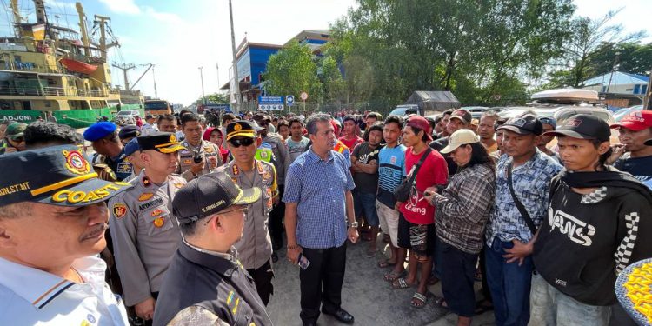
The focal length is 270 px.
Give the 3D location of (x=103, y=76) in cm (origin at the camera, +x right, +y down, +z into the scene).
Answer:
(-3132, -1226, 3781)

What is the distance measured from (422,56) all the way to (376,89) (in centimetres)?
437

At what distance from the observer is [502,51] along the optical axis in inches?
848

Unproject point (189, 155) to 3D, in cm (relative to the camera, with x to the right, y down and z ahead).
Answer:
(-197, -11, 386)

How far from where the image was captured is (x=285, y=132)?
6.41 m

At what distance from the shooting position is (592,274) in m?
1.77

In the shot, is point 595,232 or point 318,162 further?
point 318,162

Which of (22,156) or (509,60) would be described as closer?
(22,156)

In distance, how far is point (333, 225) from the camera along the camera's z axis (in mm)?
2705

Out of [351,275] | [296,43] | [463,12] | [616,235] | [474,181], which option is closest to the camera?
[616,235]

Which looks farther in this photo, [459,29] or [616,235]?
[459,29]

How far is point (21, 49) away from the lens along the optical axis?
90.4 ft

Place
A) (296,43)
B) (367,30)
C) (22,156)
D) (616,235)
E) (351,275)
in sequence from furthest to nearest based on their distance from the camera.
(296,43)
(367,30)
(351,275)
(616,235)
(22,156)

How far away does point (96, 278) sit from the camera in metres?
1.17

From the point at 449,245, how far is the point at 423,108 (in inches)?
575

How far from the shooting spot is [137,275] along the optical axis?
78.6 inches

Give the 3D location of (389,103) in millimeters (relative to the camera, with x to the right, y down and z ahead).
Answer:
(5477, -5067, 22984)

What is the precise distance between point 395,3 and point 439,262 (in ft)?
74.2

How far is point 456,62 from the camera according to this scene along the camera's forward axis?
21938 millimetres

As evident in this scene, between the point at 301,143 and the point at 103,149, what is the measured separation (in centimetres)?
306

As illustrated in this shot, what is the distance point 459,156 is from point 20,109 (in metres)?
38.8

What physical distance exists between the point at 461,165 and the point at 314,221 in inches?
60.8

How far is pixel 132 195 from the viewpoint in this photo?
2029 millimetres
